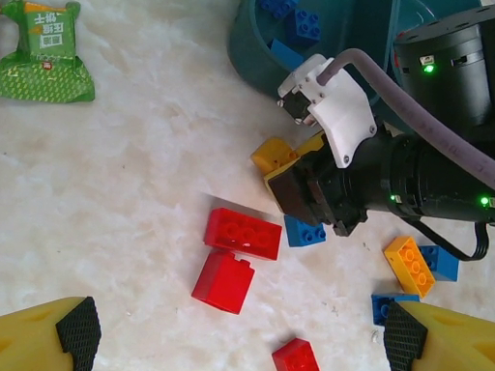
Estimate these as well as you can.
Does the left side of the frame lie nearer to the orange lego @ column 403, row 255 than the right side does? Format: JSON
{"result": "no"}
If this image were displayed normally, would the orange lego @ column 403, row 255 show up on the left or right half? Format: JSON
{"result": "right"}
